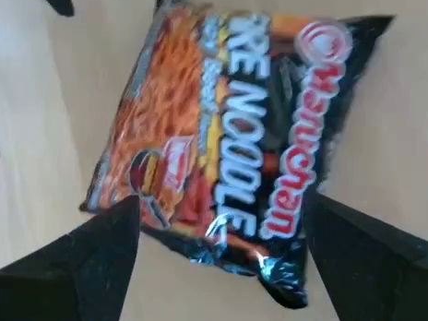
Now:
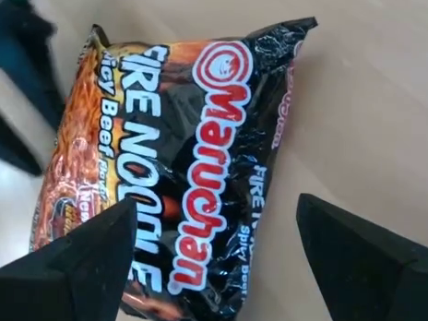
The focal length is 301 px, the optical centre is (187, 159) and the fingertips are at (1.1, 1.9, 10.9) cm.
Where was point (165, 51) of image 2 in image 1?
[268, 20]
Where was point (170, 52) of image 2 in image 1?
[272, 22]
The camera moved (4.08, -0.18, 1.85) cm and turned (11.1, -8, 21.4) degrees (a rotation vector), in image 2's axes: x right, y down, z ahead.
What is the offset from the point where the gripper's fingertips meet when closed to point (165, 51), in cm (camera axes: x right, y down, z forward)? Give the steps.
In image 1: (268, 20)
Lens distortion: small
With the camera's turn undone = (268, 20) rotated by (-11.1, 8, -21.4) degrees = (261, 55)
Parallax in x = 261 - 165 = 96 px
Pixels from centre = 261 - 187 = 74 px
Depth = (focal length × move right - pixels from centre × move ahead) / parallax = (301 × 4.08 - 74 × 1.85) / 96 = (1228.08 - 136.9) / 96 = 1091.18 / 96 = 11.4 cm
Right of the camera = (x - centre x) × depth / focal length = (165 - 187) × 11.4 / 301 = -0.8 cm
Down from the camera = (y - centre y) × depth / focal length = (51 - 159) × 11.4 / 301 = -4.1 cm
Offset = (right, down, depth) - fingertips = (-0.8, -4.1, 11.4) - (1.1, 1.9, 10.9) = (-1.9, -6.0, 0.5) cm
Would the fingertips close on that exact spot? no
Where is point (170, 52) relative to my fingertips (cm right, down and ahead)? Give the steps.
In image 1: (272, 22)
Lens distortion: small
With the camera's turn undone = (272, 22) rotated by (-11.1, 8, -21.4) degrees = (266, 55)
Parallax in x = 266 - 170 = 96 px
Pixels from centre = 266 - 187 = 79 px
Depth = (focal length × move right - pixels from centre × move ahead) / parallax = (301 × 4.08 - 79 × 1.85) / 96 = (1228.08 - 146.15) / 96 = 1081.93 / 96 = 11.3 cm
Right of the camera = (x - centre x) × depth / focal length = (170 - 187) × 11.3 / 301 = -0.6 cm
Down from the camera = (y - centre y) × depth / focal length = (52 - 159) × 11.3 / 301 = -4.0 cm
Offset = (right, down, depth) - fingertips = (-0.6, -4.0, 11.3) - (1.1, 1.9, 10.9) = (-1.7, -5.9, 0.4) cm
Would the fingertips close on that exact spot? no
